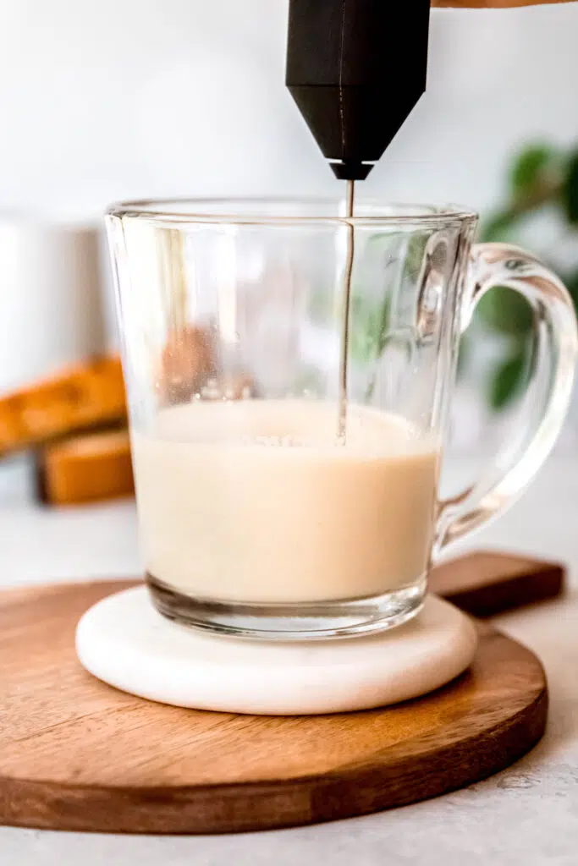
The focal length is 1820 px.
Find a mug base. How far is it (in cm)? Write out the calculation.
Pixel: (289, 614)
Opposite edges: (156, 609), (414, 614)
Span in the image = sqrt((414 - 156)^2 + (614 - 609)^2) = 258 px
Actual span: about 6.4 cm
Distance from the camera = focal length * actual span / span in the image = 1820 * 6.4 / 258 = 45.1 cm
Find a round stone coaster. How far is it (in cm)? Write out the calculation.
Pixel: (270, 665)
Opposite edges: (79, 655), (465, 665)
Span in the image = sqrt((465 - 79)^2 + (665 - 655)^2) = 386 px
Actual span: about 9.3 cm
Distance from the camera = focal length * actual span / span in the image = 1820 * 9.3 / 386 = 43.8 cm
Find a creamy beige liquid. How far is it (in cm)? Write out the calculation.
Pixel: (284, 501)
Opposite edges: (139, 496), (432, 506)
Span in the image = sqrt((432 - 139)^2 + (506 - 496)^2) = 293 px
Actual span: about 7.2 cm
Distance from the camera = focal length * actual span / span in the image = 1820 * 7.2 / 293 = 44.7 cm
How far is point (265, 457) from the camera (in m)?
0.434
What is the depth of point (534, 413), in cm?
48.7
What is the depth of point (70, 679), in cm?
45.3
